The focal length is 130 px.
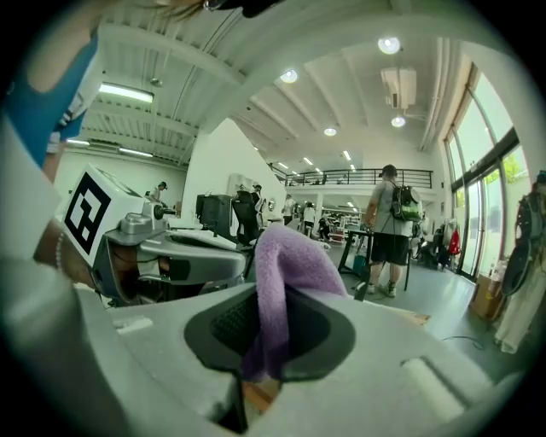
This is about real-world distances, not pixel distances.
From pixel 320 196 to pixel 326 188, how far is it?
521 mm

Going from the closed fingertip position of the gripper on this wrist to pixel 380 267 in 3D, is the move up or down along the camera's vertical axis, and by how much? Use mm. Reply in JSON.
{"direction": "down", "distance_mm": 580}

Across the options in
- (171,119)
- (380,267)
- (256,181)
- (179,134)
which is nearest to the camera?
(380,267)

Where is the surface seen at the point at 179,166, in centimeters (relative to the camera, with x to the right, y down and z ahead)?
(-381.2, -209.5, 426.5)

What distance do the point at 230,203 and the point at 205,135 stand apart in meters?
1.700

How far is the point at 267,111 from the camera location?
16.156 feet

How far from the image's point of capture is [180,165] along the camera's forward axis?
426.7 cm

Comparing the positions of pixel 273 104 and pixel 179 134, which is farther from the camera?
pixel 273 104

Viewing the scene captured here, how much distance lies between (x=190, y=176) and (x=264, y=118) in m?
5.364

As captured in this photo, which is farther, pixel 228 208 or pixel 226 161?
pixel 226 161

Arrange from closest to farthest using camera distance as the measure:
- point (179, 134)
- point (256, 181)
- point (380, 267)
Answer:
1. point (380, 267)
2. point (179, 134)
3. point (256, 181)

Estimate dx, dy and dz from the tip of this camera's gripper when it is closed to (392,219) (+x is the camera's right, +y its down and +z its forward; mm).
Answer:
(1391, -45, 1091)

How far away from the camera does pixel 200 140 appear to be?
233.3 cm

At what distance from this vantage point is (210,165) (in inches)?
111.95

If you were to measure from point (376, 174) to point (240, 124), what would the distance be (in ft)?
22.067

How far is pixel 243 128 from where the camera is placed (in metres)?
5.314

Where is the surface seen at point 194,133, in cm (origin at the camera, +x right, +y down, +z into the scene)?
(-192.7, -204.6, 244.7)

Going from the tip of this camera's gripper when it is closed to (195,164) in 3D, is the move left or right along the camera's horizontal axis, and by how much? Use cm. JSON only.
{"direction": "left", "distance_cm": 167.8}

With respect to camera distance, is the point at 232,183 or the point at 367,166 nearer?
the point at 232,183

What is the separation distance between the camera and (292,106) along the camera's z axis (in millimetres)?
4694

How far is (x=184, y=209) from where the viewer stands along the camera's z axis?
234.6 cm

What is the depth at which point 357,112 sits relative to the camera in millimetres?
4025

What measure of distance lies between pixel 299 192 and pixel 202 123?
5.324m

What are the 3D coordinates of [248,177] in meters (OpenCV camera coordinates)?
(-0.862, -1.389, 4.098)

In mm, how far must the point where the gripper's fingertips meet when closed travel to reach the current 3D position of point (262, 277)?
37

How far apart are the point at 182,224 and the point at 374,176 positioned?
7.090 metres

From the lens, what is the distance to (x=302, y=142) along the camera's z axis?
657.1 centimetres
